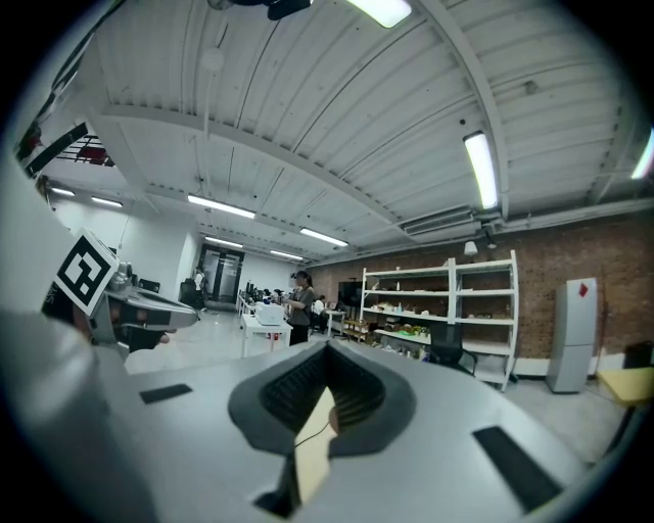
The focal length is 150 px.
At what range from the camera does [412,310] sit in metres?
2.75

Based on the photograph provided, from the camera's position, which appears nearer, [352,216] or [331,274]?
[352,216]

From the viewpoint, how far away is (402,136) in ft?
3.95

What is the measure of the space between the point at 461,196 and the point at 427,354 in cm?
264.4

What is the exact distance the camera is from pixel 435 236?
263.6 cm

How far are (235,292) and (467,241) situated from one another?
6451 millimetres

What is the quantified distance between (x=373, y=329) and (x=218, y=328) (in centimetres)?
371.7

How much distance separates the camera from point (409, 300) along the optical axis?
3079 millimetres

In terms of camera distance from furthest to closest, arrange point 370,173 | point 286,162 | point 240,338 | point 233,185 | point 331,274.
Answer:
1. point 331,274
2. point 240,338
3. point 233,185
4. point 370,173
5. point 286,162

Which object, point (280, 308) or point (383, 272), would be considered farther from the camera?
point (383, 272)

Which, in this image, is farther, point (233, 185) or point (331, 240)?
point (331, 240)

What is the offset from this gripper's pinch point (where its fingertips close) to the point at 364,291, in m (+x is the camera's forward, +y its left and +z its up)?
(3.384, -0.855, -0.576)

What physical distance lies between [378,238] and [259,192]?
293.5cm

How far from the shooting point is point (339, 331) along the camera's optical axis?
15.448 ft

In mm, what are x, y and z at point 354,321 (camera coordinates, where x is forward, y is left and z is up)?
(3477, -619, -1336)

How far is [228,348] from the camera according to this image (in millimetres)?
2320

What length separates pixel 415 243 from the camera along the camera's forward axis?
10.751ft

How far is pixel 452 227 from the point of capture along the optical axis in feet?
7.13

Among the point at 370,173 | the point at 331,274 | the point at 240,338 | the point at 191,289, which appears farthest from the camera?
the point at 331,274

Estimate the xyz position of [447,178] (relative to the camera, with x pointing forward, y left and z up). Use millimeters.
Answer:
(1566, -1565, 1135)

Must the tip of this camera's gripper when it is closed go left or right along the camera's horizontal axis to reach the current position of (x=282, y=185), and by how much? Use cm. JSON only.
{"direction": "left", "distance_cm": 70.4}

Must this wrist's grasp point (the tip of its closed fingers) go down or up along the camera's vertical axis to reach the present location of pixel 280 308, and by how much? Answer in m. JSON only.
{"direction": "down", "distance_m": 0.530}

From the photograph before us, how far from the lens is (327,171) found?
6.112 feet

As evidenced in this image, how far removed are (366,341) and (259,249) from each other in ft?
14.06

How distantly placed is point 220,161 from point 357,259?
165.17 inches

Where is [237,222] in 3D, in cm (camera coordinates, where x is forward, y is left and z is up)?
(359.0, 233.7, 110.2)

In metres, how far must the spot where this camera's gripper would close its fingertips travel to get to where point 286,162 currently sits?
1.93
